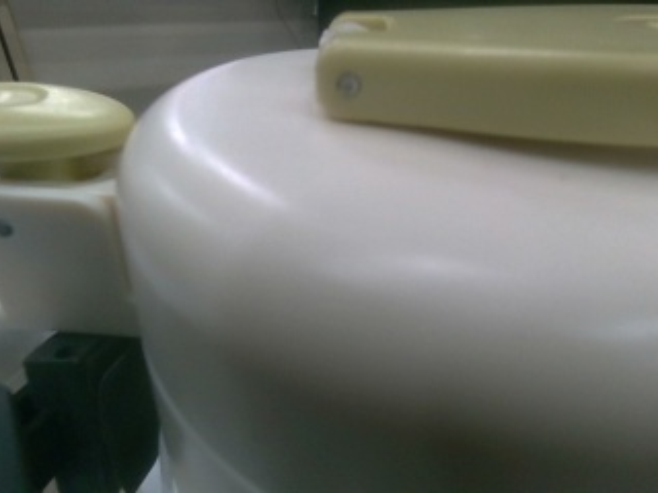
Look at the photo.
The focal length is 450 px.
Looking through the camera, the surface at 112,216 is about 6.3 cm away.
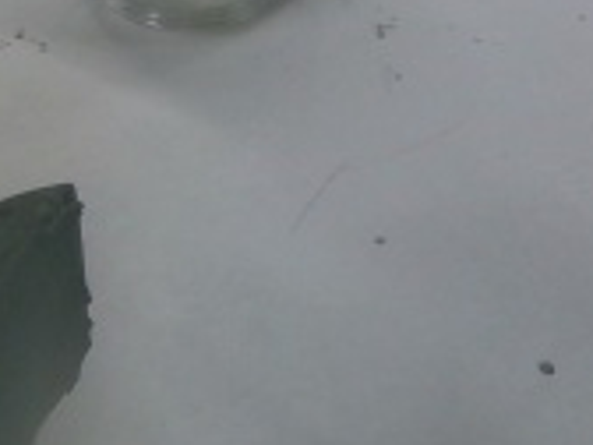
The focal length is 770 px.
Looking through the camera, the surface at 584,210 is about 17.9 cm away.
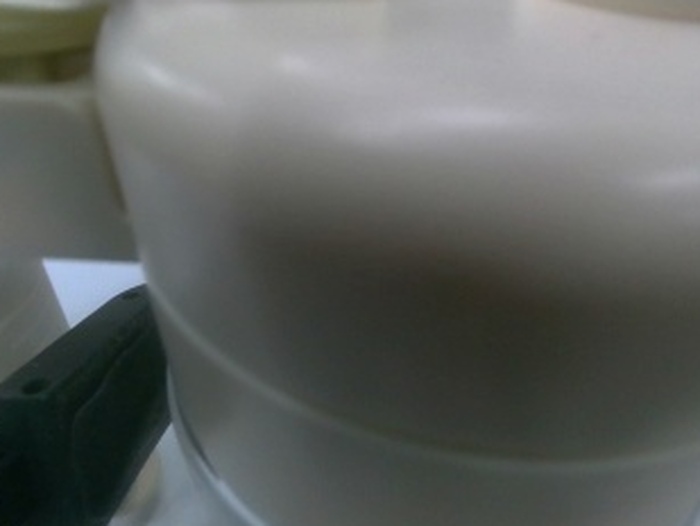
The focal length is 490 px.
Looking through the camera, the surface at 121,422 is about 7.0 cm away.
